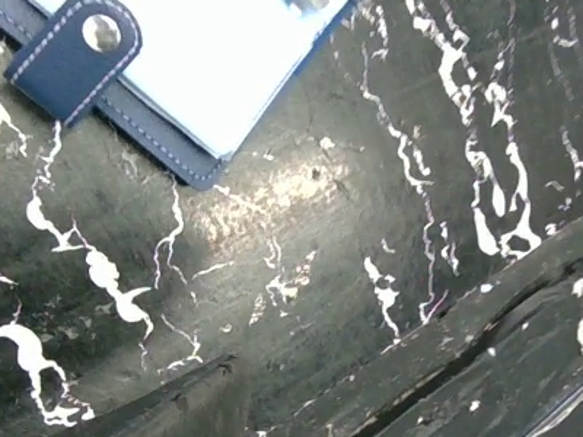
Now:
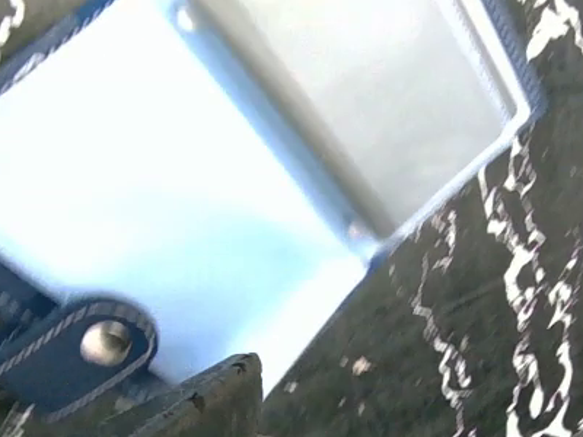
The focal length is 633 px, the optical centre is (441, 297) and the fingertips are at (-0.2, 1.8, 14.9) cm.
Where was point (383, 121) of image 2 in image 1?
out of view
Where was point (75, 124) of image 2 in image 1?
out of view
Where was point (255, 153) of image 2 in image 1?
out of view
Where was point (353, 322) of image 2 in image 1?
[311, 101]
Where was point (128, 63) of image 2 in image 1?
out of view
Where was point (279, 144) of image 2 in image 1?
out of view
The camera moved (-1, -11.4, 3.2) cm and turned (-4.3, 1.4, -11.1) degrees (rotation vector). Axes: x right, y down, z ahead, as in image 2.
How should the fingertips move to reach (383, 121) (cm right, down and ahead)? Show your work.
Same point in image 1: out of view, so can't triangulate
Estimated depth ≈ 17.7 cm
Right of the camera = (x − centre x) × depth ÷ focal length = (383 − 441) × 17.7 ÷ 633 = -1.6 cm
Down from the camera = (y − centre y) × depth ÷ focal length = (121 − 297) × 17.7 ÷ 633 = -4.9 cm
Offset = (right, down, depth) − fingertips = (-1.6, -4.9, 17.7) − (-0.2, 1.8, 14.9) = (-1.4, -6.7, 2.8) cm
Between the fingers? no
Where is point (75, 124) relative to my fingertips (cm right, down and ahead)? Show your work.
Same point in image 1: out of view, so can't triangulate
Estimated depth ≈ 13.5 cm
Right of the camera = (x − centre x) × depth ÷ focal length = (75 − 441) × 13.5 ÷ 633 = -7.8 cm
Down from the camera = (y − centre y) × depth ÷ focal length = (124 − 297) × 13.5 ÷ 633 = -3.7 cm
Offset = (right, down, depth) − fingertips = (-7.8, -3.7, 13.5) − (-0.2, 1.8, 14.9) = (-7.6, -5.5, -1.4) cm
Between the fingers? no
